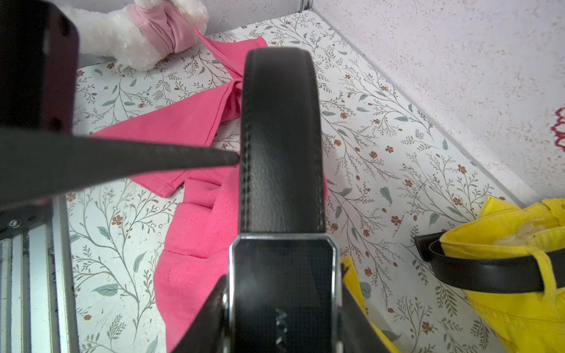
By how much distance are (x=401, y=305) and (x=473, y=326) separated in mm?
103

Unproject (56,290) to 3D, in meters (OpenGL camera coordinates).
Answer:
(-0.311, -0.145, -0.282)

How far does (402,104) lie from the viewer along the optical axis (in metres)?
0.489

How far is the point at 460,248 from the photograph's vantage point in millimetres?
277

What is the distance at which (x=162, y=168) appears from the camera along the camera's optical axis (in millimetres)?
61

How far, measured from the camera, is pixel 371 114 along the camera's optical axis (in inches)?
18.45

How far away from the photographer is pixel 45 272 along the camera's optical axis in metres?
0.290

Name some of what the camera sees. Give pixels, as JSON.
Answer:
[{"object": "buckle", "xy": [282, 272]}]

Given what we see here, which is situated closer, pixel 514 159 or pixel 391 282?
pixel 391 282

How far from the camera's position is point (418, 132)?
0.455 meters

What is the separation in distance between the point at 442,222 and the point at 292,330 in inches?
16.01

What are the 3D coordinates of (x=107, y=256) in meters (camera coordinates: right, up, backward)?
(-0.260, -0.110, -0.304)

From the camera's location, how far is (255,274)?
0.072m

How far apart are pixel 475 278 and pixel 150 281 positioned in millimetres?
421

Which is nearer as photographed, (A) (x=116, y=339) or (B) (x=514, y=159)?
(A) (x=116, y=339)

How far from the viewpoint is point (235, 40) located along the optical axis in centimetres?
55.4

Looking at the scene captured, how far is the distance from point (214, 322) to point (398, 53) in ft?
2.106

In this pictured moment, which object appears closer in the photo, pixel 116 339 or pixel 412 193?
pixel 116 339
